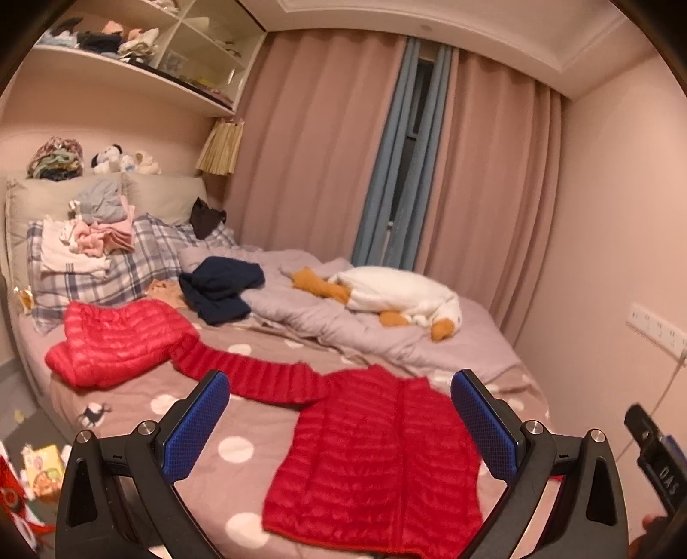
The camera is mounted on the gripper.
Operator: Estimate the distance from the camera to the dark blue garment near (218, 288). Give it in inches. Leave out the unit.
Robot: 36.6
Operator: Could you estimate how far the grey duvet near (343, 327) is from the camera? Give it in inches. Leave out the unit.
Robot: 35.4
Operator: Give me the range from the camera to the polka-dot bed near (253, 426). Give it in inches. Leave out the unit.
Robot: 19.4
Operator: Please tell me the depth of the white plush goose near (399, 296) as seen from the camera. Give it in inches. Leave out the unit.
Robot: 41.5
